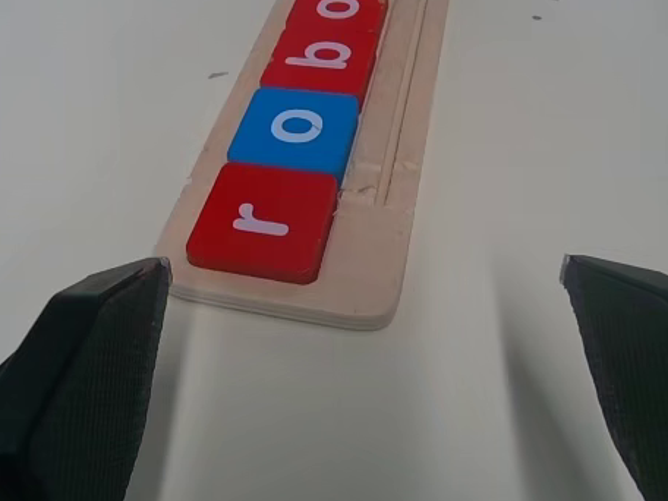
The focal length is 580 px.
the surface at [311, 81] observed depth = 16 centimeters
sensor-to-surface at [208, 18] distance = 20 centimeters
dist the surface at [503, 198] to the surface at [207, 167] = 8 centimeters
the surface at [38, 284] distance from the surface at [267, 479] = 7 centimeters
